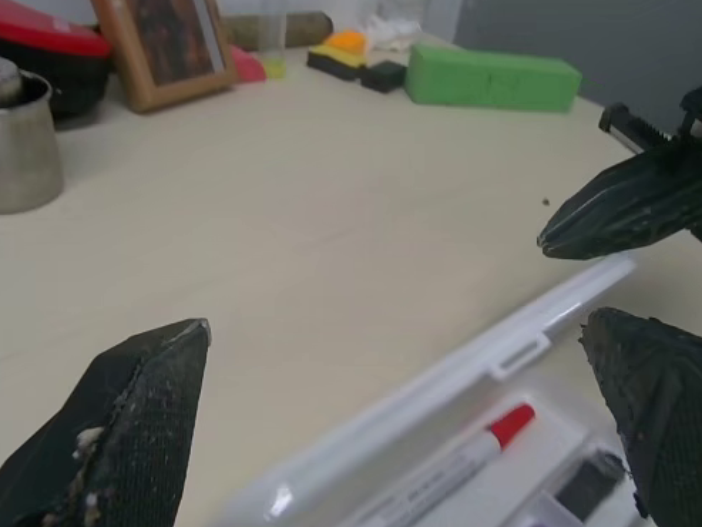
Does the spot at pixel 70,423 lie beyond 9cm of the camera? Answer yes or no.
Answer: no
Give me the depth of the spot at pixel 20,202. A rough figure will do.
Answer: 38cm
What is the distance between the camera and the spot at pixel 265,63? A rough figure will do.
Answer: 66cm
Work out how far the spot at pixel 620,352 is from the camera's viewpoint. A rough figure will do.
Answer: 9cm
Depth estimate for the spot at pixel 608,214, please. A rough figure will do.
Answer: 20cm
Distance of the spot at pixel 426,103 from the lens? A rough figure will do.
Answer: 66cm
